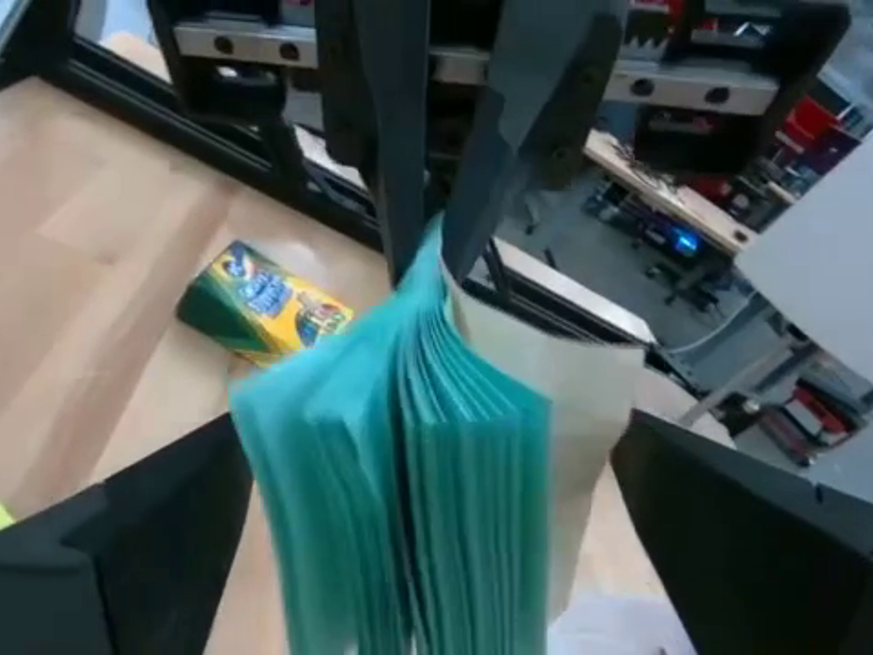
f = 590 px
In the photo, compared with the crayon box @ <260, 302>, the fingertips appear lower.
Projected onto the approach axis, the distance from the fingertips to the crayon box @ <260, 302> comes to 251mm.
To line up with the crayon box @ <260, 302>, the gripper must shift left.
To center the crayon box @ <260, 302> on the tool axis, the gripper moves 82mm left and 56mm down.
